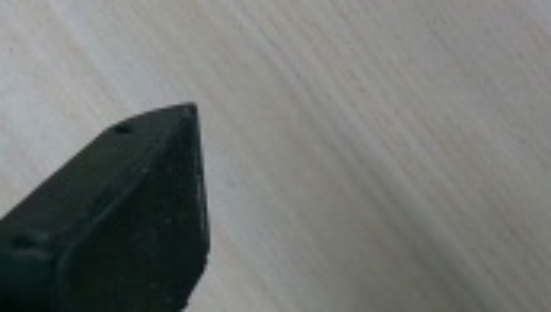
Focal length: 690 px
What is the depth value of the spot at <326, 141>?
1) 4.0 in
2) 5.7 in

2)

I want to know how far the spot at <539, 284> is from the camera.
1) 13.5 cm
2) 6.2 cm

1)

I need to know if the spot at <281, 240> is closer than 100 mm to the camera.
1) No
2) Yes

1)

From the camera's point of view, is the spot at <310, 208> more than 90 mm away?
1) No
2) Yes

2)

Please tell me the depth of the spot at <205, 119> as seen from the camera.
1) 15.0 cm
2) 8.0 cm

1)

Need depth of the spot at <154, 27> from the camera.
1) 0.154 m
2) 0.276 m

1)

